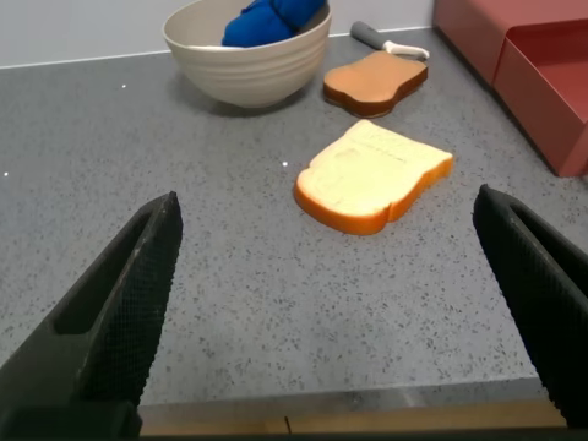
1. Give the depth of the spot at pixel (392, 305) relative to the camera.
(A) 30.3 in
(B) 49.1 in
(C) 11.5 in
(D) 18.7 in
C
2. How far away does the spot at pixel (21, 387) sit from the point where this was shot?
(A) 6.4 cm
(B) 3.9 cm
A
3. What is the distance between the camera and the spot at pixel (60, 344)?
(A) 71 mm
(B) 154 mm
A
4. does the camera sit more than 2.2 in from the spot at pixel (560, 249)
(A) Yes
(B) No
A
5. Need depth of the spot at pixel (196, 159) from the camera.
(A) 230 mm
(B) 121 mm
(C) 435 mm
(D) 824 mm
C
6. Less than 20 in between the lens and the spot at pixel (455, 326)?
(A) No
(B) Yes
B
